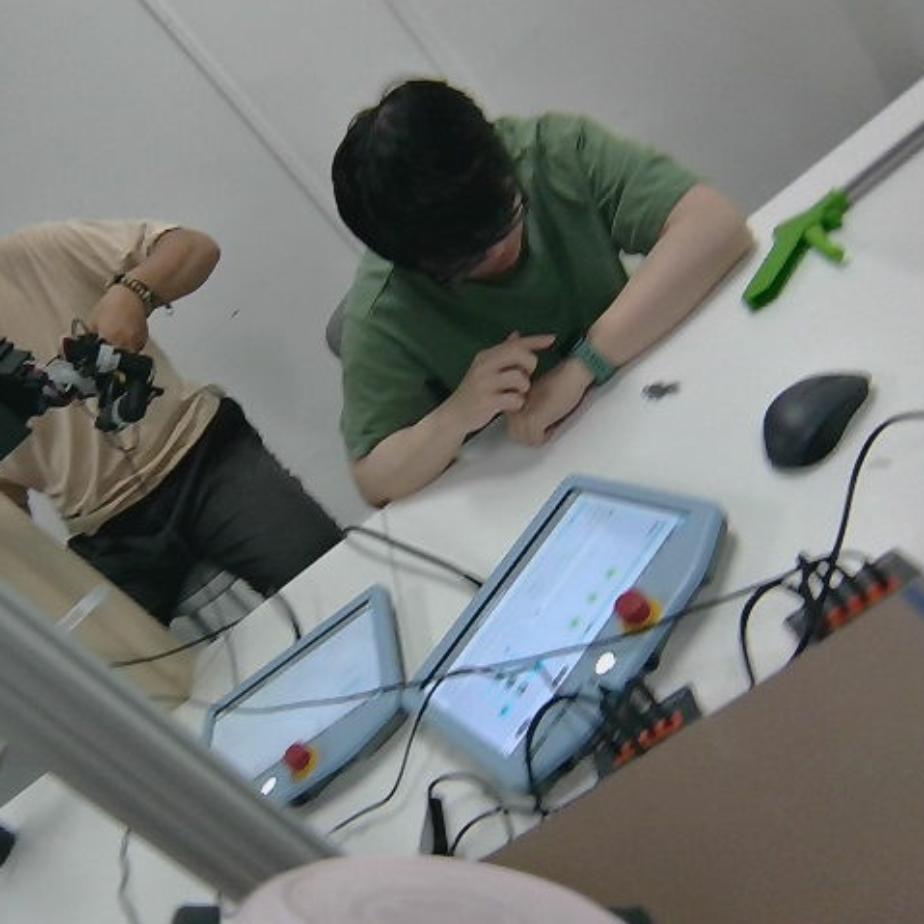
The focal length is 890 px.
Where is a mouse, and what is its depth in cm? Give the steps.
Location: (809, 417)
Endpoints: (777, 467), (834, 373)
Size in pixels = √((834 − 777)² + (467 − 373)²) = 110 px
True size ≈ 9.8 cm
Depth = focal length × true size / size in pixels = 890 × 9.8 / 110 = 79.3 cm
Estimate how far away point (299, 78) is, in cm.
214.1
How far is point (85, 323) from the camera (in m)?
1.565
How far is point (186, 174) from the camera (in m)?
2.217
